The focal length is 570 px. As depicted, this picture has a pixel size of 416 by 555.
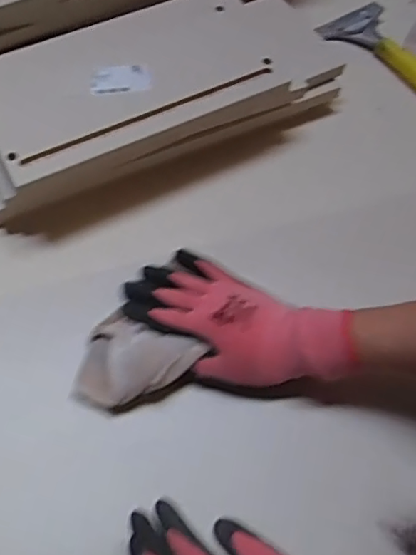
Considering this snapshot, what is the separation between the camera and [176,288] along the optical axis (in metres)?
0.51

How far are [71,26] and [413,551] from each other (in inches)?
23.60

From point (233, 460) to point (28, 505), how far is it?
179 mm

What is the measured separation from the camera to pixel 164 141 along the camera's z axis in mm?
571

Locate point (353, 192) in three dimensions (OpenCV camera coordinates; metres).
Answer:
(0.154, -0.092, 0.622)

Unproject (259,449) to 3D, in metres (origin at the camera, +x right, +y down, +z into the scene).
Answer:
(0.044, 0.151, 0.531)

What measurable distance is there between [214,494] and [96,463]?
0.11m

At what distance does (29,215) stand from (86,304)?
0.400 feet

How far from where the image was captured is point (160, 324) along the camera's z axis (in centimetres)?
49.5

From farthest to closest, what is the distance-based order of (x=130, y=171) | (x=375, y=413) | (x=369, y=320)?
(x=130, y=171) → (x=375, y=413) → (x=369, y=320)

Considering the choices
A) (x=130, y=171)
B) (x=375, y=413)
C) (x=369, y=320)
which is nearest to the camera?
(x=369, y=320)

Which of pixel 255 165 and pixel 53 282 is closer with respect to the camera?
pixel 53 282

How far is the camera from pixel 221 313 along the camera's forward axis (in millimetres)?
485

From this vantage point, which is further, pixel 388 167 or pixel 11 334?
pixel 388 167

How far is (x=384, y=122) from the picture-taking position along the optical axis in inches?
27.21

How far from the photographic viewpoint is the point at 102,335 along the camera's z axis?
1.611ft

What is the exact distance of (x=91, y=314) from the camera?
0.53 meters

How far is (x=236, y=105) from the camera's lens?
0.56 metres

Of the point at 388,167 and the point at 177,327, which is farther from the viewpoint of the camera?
the point at 388,167

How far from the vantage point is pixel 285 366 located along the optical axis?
1.537 ft

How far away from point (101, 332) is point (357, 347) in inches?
8.19

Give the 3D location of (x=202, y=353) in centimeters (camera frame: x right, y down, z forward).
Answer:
(-0.5, 6.2, 47.9)

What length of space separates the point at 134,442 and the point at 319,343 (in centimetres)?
19.1
